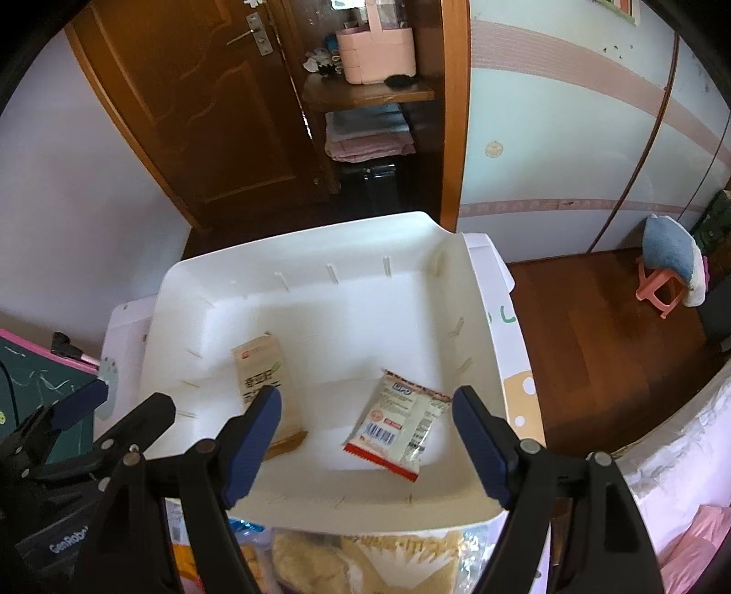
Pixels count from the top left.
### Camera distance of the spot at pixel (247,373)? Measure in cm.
27 centimeters.

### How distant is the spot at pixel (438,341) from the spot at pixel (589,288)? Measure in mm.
1147 millimeters.

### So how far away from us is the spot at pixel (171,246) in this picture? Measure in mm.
1183 millimeters.

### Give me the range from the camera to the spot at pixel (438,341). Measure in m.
0.27 meters.

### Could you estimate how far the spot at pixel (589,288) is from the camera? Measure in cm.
94 centimeters.

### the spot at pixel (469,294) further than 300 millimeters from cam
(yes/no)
No.

